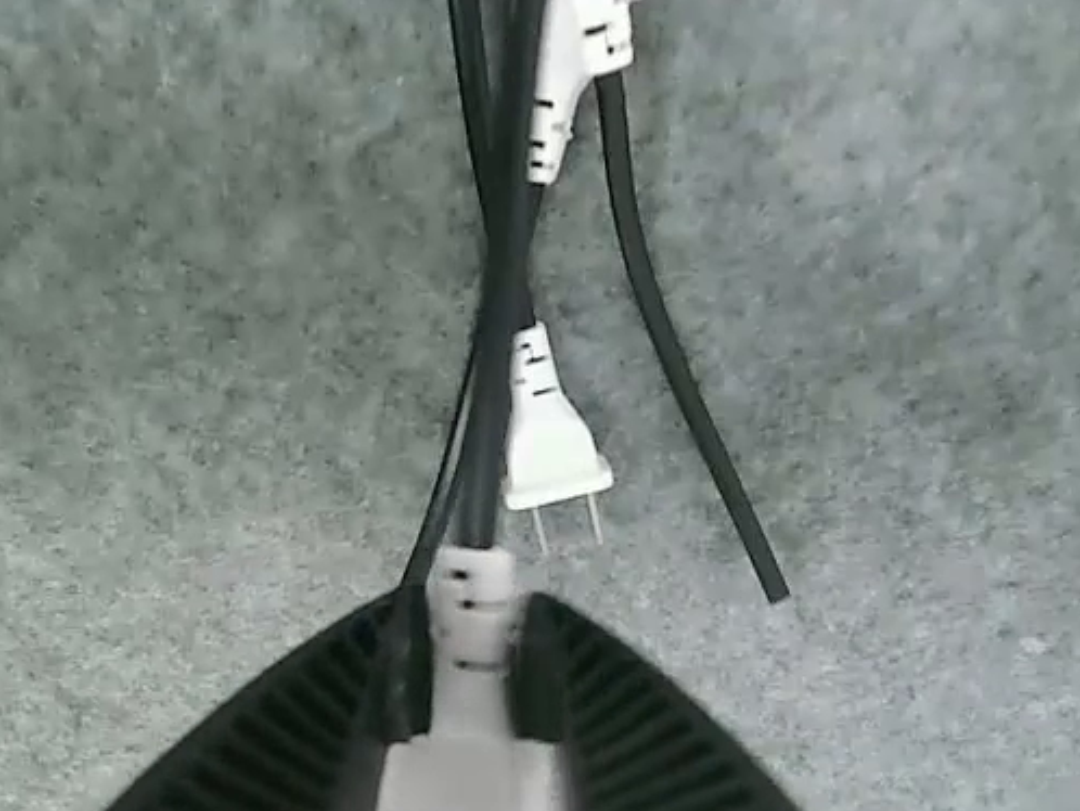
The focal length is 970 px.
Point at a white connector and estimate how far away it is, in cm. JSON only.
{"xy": [588, 29], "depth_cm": 17.3}
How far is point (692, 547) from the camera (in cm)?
24.1
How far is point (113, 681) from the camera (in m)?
0.24
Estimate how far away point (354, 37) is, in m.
0.18
